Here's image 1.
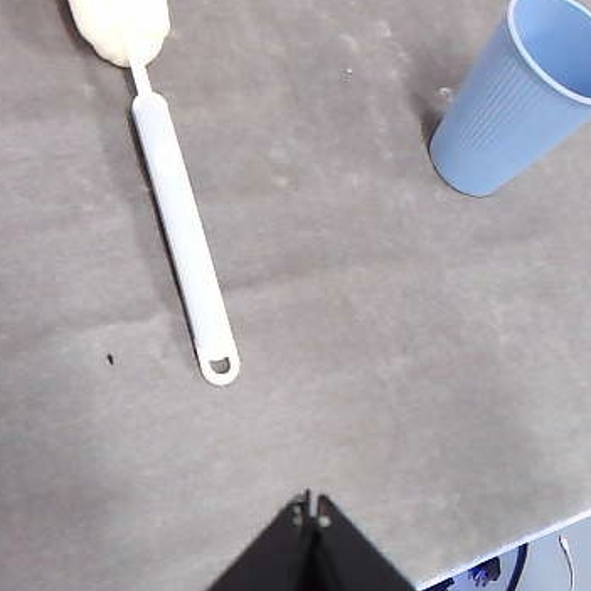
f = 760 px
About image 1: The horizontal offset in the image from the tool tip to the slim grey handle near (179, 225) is 6.7 centimeters left.
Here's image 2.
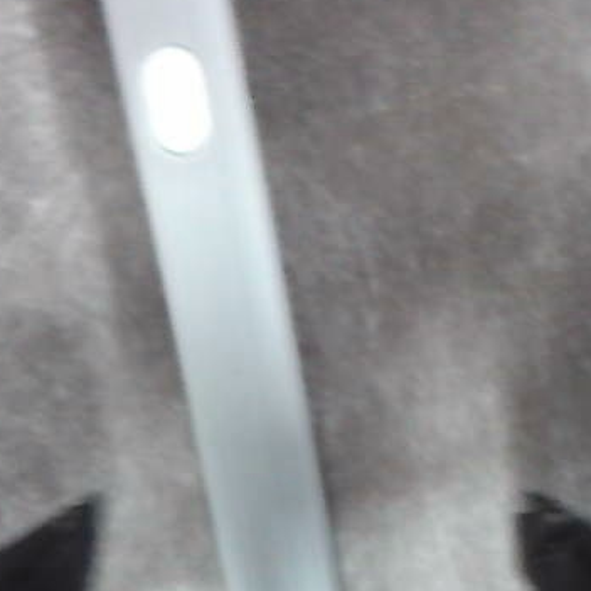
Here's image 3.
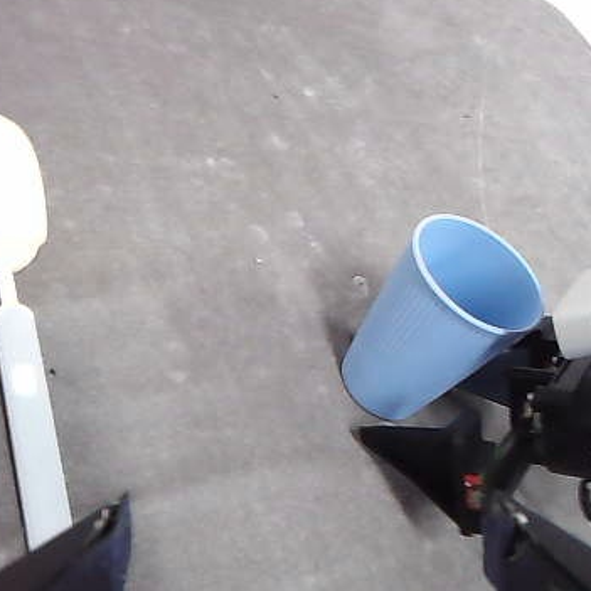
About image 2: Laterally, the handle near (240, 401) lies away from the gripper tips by 1.2 centimeters left.
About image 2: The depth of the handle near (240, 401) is 12.7 centimeters.
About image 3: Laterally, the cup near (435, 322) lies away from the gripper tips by 6.3 centimeters right.
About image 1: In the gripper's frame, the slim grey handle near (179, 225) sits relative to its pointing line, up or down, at 0.3 centimeters up.
